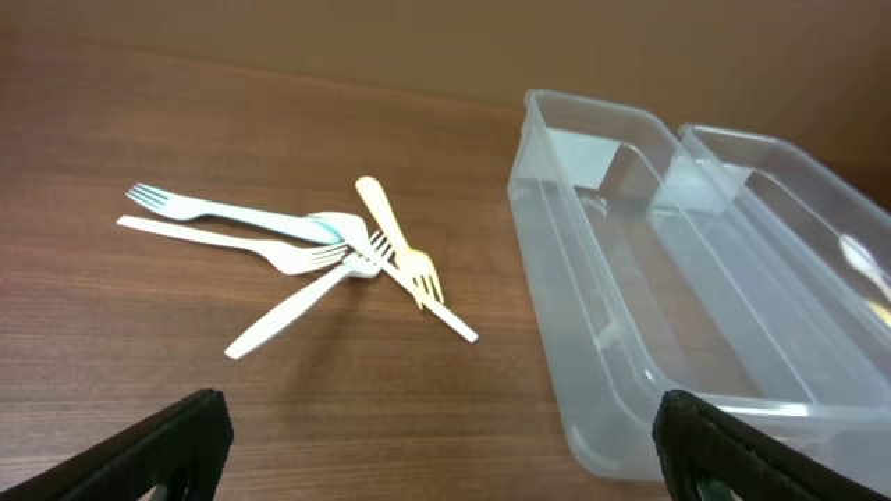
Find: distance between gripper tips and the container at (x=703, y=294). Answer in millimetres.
367
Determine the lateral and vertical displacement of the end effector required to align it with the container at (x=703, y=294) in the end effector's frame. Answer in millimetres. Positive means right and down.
222, 131
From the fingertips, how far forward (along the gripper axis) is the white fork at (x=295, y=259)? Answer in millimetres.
218
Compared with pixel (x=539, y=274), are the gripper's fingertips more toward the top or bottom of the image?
bottom
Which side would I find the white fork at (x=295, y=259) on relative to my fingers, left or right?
left
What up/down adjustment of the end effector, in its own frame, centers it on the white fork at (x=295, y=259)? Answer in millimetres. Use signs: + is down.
76
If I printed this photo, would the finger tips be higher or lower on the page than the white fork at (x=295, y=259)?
lower
